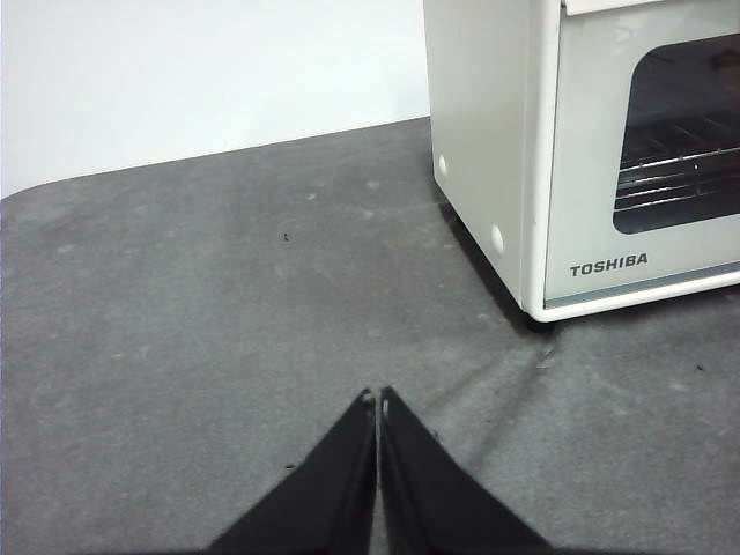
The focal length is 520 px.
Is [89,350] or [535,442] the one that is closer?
[535,442]

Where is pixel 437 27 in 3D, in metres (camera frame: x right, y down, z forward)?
(0.039, -0.166, 0.349)

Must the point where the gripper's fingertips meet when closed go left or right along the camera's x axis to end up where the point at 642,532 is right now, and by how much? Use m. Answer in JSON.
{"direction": "right", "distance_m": 0.103}

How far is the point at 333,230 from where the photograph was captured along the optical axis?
1.519 ft

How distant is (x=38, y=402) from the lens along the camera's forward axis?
1.040 feet

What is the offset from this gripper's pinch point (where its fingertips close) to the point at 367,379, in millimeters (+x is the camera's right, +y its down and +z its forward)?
(-8, 29, 177)

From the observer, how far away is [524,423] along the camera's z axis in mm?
260

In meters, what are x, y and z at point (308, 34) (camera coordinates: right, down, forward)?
(-0.085, -0.294, 0.634)

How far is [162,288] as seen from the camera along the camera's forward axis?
41.4cm

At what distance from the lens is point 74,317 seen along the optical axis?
15.44 inches

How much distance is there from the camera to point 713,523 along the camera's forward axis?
0.21m

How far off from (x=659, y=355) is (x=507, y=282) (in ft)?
0.29

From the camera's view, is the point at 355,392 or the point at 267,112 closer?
the point at 355,392

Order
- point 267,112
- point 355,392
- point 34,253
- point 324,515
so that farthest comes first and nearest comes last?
point 267,112
point 34,253
point 355,392
point 324,515

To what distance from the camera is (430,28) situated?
36.8 centimetres

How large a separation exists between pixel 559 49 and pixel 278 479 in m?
0.22

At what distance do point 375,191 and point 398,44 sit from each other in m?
0.24

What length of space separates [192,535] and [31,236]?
1.410 feet

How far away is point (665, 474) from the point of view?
228 mm

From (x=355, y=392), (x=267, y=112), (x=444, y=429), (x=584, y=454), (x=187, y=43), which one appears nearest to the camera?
(x=584, y=454)

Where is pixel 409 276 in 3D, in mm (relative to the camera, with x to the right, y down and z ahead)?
(23, -1, 384)

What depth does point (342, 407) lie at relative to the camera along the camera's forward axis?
283 millimetres

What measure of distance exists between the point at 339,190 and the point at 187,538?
1.218 feet

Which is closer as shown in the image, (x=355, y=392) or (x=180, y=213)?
(x=355, y=392)

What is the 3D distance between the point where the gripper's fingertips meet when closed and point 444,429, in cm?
15.1

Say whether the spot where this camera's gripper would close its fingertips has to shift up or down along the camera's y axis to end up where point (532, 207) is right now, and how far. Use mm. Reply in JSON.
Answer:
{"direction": "up", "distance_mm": 63}

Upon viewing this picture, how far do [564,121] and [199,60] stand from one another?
536 millimetres
